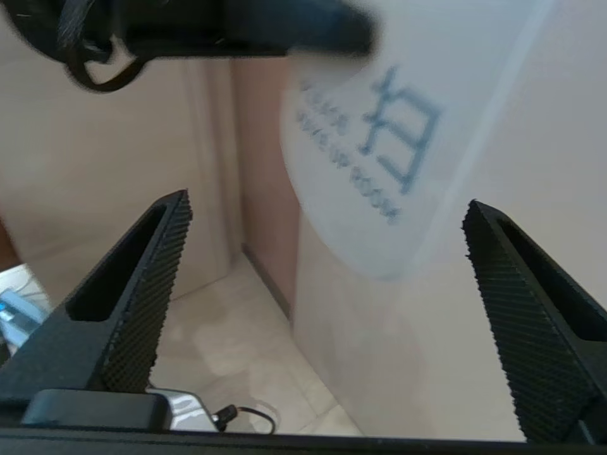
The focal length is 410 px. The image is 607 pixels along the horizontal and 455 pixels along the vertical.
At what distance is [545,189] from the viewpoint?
318 mm

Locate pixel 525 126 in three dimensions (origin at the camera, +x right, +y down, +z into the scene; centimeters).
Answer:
(16.8, -7.7, 31.4)

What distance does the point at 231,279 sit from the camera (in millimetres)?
1144

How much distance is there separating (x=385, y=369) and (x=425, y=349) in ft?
0.46

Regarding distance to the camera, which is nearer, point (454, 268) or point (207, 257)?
point (454, 268)

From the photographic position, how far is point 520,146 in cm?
32.2

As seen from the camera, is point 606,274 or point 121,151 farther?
point 121,151

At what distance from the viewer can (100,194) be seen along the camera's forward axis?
78.8cm

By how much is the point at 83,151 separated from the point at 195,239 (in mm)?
366

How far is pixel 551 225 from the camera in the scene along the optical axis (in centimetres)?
32.5

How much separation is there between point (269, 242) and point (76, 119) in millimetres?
499

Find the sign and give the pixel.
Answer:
[390,158]

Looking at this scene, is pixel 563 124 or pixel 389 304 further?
pixel 389 304

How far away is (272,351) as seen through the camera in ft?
3.28

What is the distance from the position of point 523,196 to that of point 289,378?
0.75 m

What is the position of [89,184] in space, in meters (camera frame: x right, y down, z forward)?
(-0.409, -0.081, 0.761)

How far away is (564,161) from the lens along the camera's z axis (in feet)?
0.98

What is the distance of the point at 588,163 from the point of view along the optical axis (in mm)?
287
